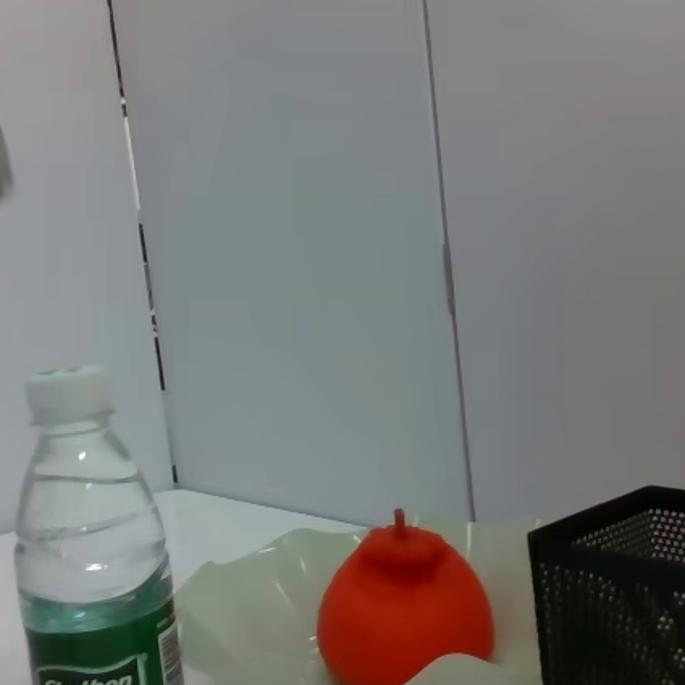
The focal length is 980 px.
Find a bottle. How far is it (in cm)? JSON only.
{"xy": [94, 572], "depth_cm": 37.7}
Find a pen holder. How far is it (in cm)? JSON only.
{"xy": [672, 627], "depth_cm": 29.2}
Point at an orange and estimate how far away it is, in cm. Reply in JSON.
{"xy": [404, 621], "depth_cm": 45.6}
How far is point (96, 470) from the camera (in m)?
0.386
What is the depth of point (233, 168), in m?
0.831
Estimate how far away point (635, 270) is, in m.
0.547
